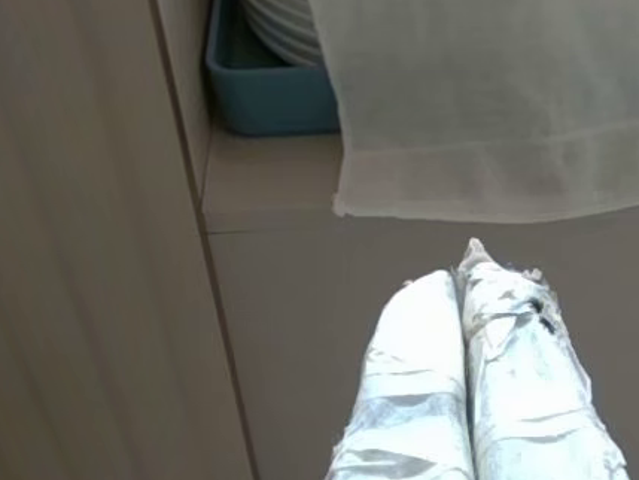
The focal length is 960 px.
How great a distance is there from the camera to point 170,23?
446 millimetres

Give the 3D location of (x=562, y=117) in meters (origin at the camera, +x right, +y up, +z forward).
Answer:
(0.121, 0.060, 0.479)

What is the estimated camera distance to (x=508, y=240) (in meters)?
0.517

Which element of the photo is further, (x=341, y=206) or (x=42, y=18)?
(x=341, y=206)

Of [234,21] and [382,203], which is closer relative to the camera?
[382,203]

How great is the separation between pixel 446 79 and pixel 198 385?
22.9 centimetres

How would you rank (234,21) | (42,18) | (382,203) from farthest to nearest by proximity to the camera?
1. (234,21)
2. (382,203)
3. (42,18)

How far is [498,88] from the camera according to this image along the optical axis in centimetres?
48.4

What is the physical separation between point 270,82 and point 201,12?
5.2 cm

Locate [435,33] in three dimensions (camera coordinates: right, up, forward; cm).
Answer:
(5.9, 10.1, 48.9)

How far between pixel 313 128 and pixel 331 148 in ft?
0.053

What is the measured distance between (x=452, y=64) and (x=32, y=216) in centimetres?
22.2

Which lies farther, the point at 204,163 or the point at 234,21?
the point at 234,21

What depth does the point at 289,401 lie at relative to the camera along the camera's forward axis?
605mm

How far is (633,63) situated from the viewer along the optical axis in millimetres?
481

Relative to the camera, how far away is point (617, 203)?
48.2 centimetres

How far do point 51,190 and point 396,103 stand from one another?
179 millimetres

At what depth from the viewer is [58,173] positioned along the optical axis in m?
0.474

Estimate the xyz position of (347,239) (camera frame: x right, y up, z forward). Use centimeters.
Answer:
(1.6, -0.1, 51.4)

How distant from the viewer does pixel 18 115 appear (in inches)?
17.85

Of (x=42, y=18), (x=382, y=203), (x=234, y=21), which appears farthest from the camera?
(x=234, y=21)

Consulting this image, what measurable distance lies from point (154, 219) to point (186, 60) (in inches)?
3.12

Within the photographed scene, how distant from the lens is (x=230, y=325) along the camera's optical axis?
555 millimetres
